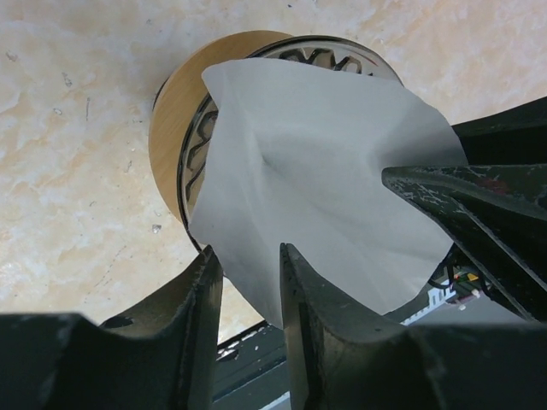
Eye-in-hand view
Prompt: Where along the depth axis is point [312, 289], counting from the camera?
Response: It's roughly 3.8in from the lens.

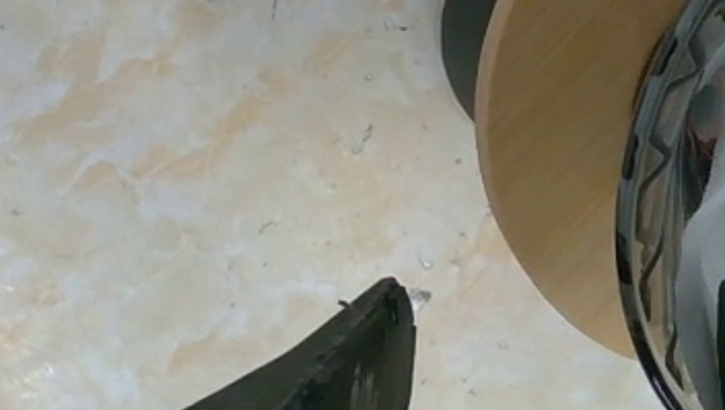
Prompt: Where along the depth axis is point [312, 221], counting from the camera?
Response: It's roughly 12.8in from the lens.

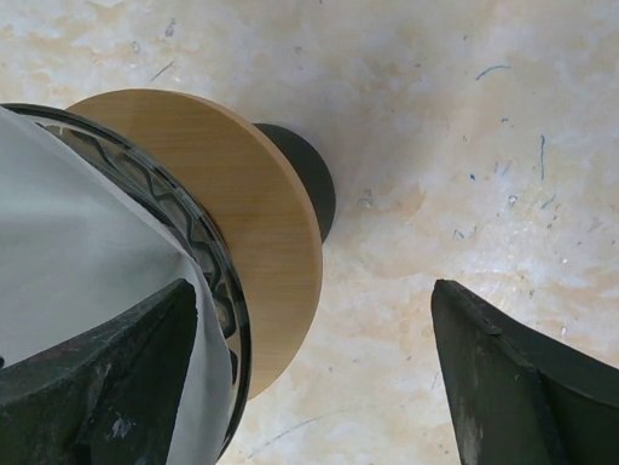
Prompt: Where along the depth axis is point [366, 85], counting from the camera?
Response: It's roughly 11.6in from the lens.

